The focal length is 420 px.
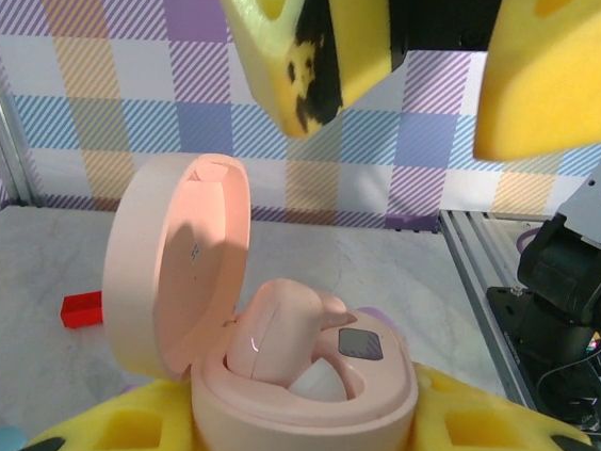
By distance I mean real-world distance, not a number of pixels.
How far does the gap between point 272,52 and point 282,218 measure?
68.7 cm

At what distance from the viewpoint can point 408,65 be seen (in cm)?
61.0

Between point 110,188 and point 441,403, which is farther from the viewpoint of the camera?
point 110,188

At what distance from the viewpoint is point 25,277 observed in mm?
528

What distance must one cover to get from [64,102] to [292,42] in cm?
73.9

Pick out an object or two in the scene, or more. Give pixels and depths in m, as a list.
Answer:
- glossy pink oval case (308,415): 0.055 m

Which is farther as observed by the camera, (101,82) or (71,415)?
(101,82)

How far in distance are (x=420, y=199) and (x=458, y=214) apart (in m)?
0.069

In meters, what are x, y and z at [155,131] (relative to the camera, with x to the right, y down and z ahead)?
(-0.238, -0.153, 0.687)

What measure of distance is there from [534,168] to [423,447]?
723mm

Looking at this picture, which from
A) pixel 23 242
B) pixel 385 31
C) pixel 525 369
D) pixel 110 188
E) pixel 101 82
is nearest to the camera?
pixel 385 31

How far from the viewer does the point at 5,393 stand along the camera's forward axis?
38.1cm

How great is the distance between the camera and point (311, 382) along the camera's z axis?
0.064m

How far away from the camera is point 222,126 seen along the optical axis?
0.675 meters

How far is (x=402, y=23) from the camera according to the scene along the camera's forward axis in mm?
113

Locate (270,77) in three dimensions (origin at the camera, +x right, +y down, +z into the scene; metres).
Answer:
(-0.005, -0.023, 0.065)

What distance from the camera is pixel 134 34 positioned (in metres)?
0.615

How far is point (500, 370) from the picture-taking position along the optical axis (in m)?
0.425
